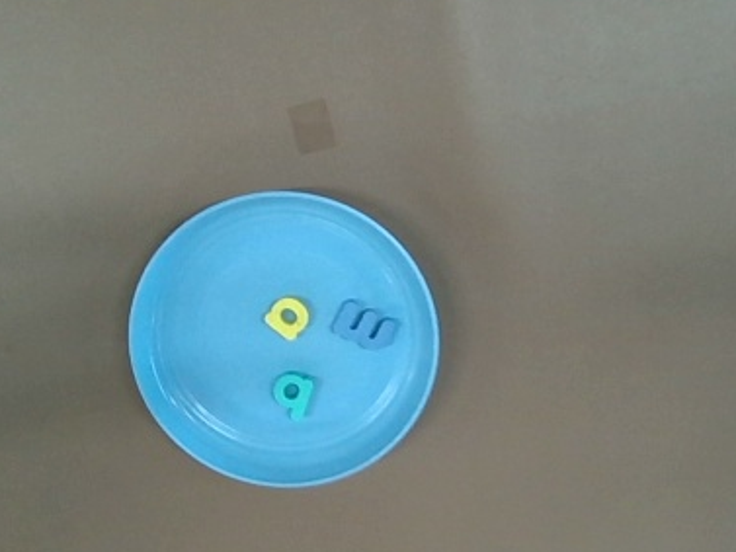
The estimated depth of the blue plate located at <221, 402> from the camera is 50.5 cm.
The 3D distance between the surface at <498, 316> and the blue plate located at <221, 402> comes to 19.5 cm.
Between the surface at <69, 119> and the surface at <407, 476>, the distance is 32.6 cm.
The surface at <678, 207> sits 49.4 cm from the camera.
